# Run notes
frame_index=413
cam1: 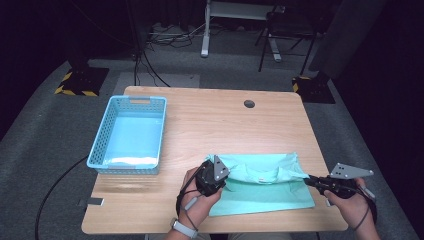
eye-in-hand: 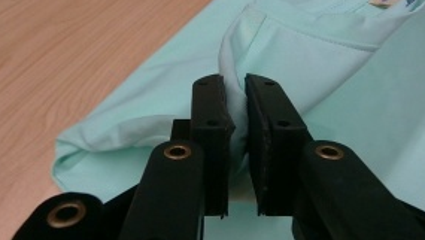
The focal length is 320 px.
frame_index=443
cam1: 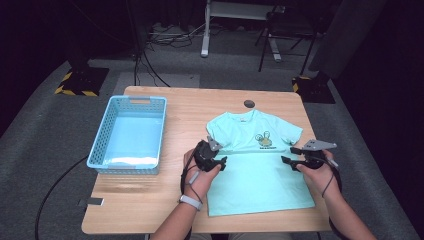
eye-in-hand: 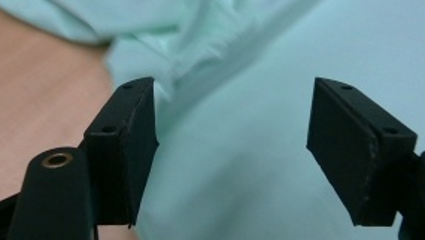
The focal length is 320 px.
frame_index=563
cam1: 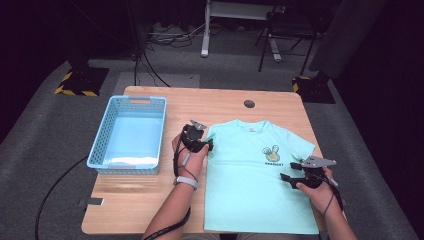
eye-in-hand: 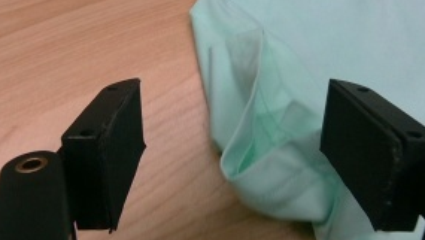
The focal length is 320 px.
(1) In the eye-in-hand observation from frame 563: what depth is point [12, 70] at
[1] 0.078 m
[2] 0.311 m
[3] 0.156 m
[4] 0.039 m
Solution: 3
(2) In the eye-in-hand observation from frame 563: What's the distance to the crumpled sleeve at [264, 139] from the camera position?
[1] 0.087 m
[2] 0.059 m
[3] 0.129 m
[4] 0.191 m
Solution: 3
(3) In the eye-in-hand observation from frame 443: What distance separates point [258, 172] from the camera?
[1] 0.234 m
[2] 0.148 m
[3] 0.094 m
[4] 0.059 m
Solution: 2
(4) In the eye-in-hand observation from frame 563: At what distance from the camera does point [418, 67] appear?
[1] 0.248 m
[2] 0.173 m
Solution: 2
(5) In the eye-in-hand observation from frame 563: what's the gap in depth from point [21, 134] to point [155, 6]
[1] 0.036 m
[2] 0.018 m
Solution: 1
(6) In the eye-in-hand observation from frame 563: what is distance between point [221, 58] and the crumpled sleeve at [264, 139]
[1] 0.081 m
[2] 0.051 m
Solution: 2
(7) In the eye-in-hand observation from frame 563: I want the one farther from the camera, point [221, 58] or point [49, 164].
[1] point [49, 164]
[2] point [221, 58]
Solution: 2
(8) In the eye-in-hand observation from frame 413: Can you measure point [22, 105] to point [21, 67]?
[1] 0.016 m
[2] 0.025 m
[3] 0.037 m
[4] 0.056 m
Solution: 3
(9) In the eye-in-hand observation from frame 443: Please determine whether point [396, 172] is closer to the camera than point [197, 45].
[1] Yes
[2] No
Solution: 1
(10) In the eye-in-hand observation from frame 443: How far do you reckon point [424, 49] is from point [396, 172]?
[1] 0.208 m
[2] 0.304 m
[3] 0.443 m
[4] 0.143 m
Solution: 4
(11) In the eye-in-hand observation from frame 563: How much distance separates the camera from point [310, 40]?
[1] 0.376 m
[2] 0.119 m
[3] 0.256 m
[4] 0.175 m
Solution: 4
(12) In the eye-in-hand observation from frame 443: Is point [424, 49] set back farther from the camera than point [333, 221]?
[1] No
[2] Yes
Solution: 2
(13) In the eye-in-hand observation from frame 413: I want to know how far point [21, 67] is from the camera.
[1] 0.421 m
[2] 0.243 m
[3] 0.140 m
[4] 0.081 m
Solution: 2
